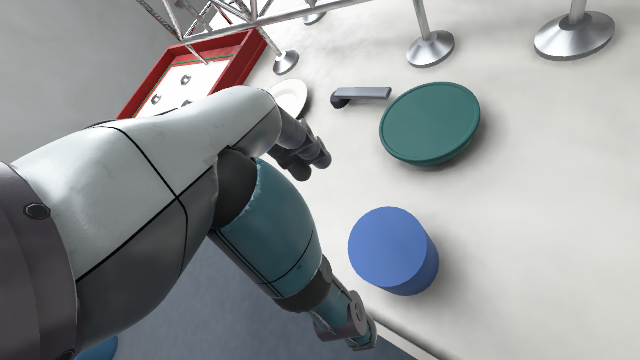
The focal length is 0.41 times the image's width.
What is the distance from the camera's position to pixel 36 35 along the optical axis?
7.155 ft

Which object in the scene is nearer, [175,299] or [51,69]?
[175,299]

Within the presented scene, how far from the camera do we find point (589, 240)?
30.6 cm

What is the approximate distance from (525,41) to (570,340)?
440 mm

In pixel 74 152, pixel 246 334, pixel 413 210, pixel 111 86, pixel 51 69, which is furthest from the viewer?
pixel 111 86

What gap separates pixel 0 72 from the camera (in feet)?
6.834

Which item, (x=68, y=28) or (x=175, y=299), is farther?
(x=68, y=28)

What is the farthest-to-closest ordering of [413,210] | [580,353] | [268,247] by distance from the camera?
[413,210] → [580,353] → [268,247]

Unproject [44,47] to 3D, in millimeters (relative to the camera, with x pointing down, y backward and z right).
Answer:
(-1072, -2226, -2229)

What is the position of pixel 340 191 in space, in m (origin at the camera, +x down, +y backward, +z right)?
(0.021, -0.510, 0.038)

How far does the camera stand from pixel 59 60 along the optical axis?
230.5 cm

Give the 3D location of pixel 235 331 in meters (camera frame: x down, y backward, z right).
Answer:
(0.756, -1.373, -0.422)

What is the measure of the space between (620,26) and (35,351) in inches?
25.14

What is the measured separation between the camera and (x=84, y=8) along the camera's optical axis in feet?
7.722

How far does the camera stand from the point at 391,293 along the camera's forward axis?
385 mm

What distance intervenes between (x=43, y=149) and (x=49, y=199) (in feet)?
0.062

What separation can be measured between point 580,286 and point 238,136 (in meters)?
0.384

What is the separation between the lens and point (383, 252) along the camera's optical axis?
13.20 inches

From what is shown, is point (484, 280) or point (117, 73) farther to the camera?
point (117, 73)

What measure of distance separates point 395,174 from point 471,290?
20.3 cm

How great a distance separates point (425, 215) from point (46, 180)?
41.6cm

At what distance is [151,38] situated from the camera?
2759 millimetres

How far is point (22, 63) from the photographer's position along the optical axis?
2.156 metres
